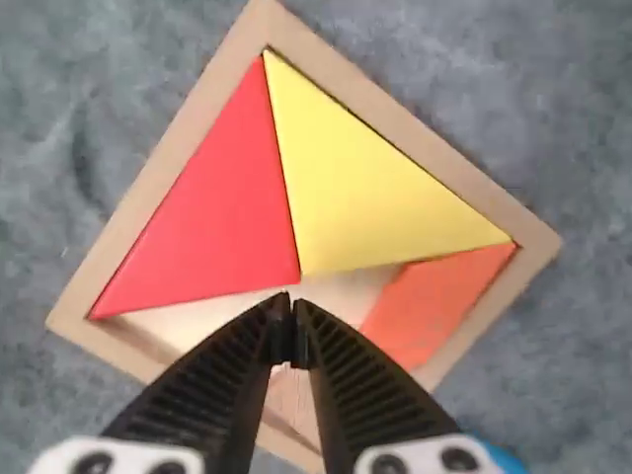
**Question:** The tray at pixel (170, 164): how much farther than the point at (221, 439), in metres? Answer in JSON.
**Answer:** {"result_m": 0.056}

